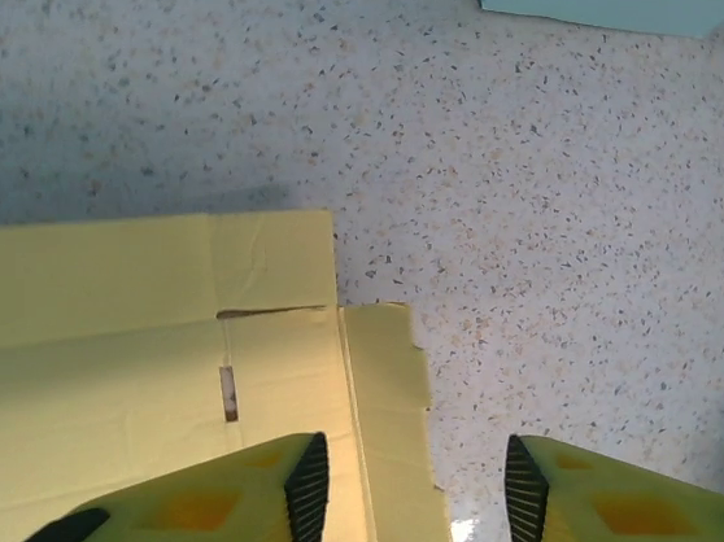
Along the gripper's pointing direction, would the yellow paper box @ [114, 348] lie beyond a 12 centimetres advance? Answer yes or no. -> no
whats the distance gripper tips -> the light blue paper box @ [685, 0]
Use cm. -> 28.0
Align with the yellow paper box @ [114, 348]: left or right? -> left
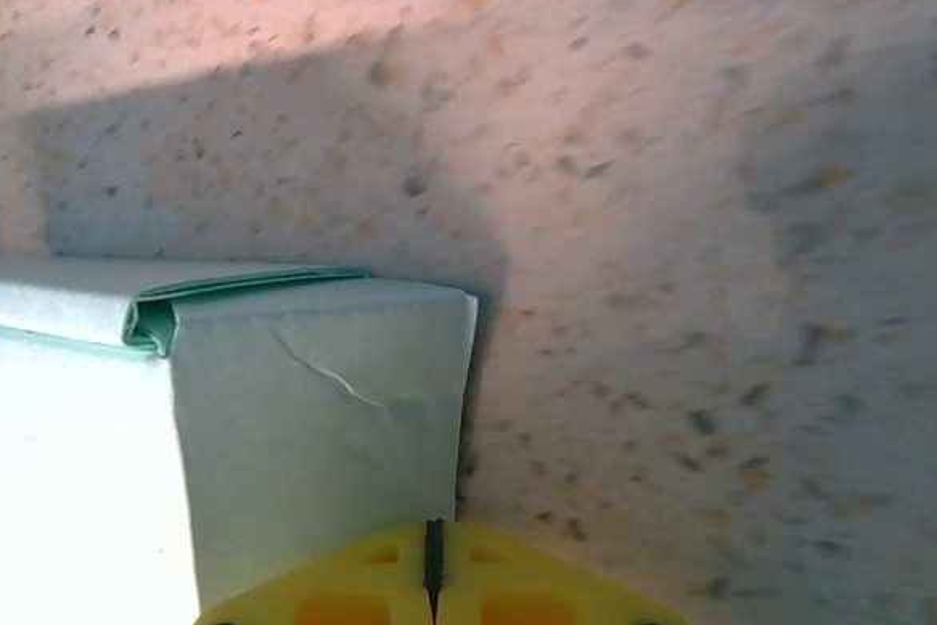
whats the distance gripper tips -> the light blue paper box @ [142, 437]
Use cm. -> 4.4
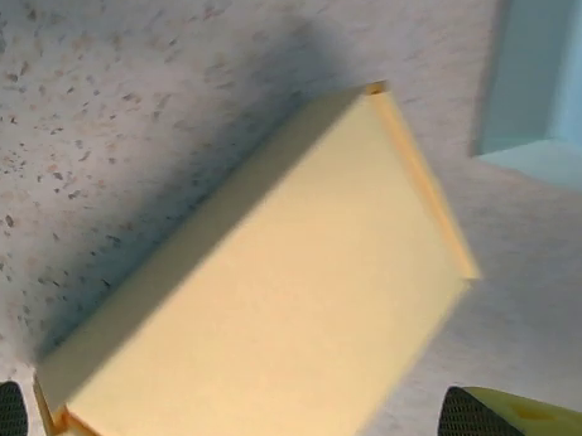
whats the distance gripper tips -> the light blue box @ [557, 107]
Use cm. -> 22.5
